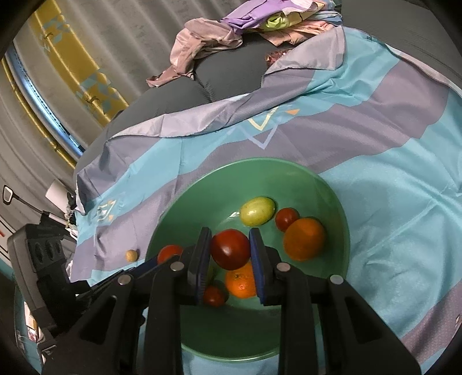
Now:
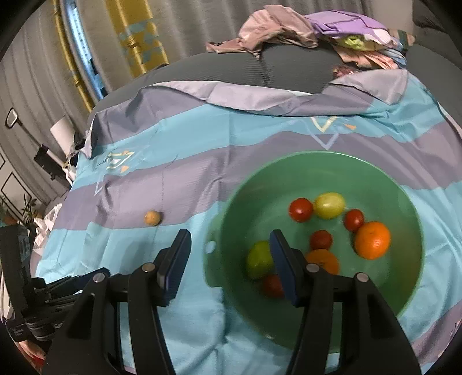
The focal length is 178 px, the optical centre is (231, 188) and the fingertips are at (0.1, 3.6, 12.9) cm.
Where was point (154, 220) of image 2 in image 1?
[132, 257]
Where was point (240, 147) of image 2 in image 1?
[187, 175]
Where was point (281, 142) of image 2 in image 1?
[218, 158]
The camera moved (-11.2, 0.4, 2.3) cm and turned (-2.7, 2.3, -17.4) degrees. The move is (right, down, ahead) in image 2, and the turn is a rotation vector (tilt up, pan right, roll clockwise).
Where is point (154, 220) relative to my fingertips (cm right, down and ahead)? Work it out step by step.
Match in image 1: (132, 257)
Lens distortion: too large to triangulate
Depth: about 26.3 cm
Right of the camera: about -12.4 cm
Down from the camera: about 5.1 cm
Offset = (right, down, depth) - fingertips = (-12.4, 5.1, 26.3) - (0.1, 3.6, 12.9) = (-12.5, 1.5, 13.4) cm
Between the fingers? no
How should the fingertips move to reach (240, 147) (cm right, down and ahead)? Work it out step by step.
Match in image 1: (187, 175)
Lens distortion: small
Corrected for the turn = (187, 175) rotated by (2.7, -2.3, 17.4) degrees = (186, 153)
Disparity in x = 186 - 240 = -54 px
Pixels from centre = 186 - 231 = -45 px
Depth = (focal length * move right - pixels from centre * move ahead) / disparity = (178 * (-11.2) - (-45) * 2.3) / (-54) = (-1993.6 - (-103.5)) / (-54) = -1890.1 / (-54) = 35.0 cm
Right of the camera = (x - centre x) * depth / focal length = (240 - 231) * 35.0 / 178 = 1.8 cm
Down from the camera = (y - centre y) * depth / focal length = (147 - 188) * 35.0 / 178 = -8.1 cm
Offset = (right, down, depth) - fingertips = (1.8, -8.1, 35.0) - (0.1, 3.6, 12.9) = (1.7, -11.7, 22.1) cm
Between the fingers? no
